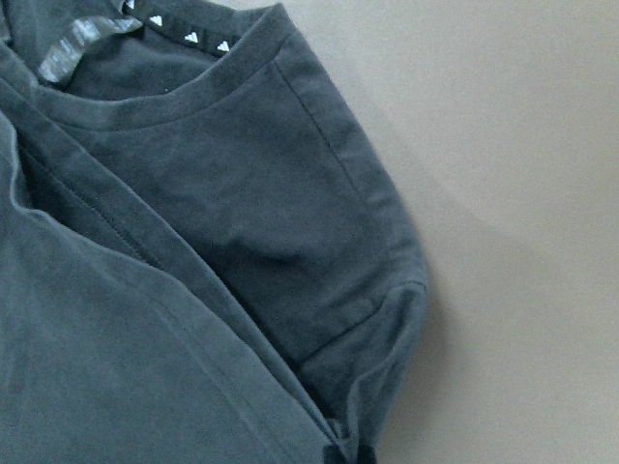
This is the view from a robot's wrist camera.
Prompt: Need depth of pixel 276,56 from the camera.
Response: ~22.1 centimeters

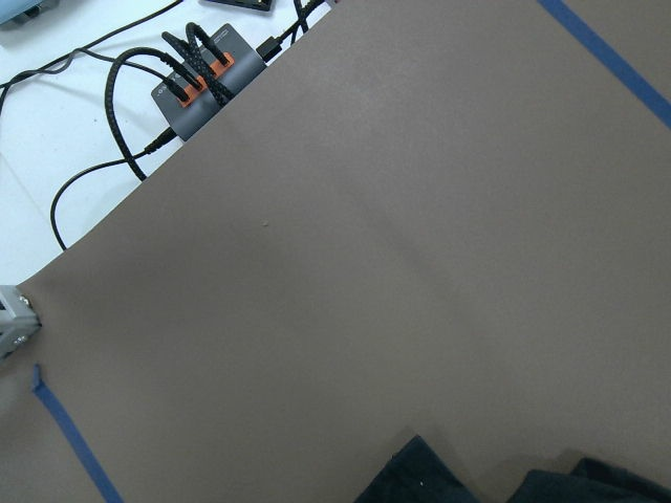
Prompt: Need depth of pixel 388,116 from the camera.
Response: ~29.9 centimeters

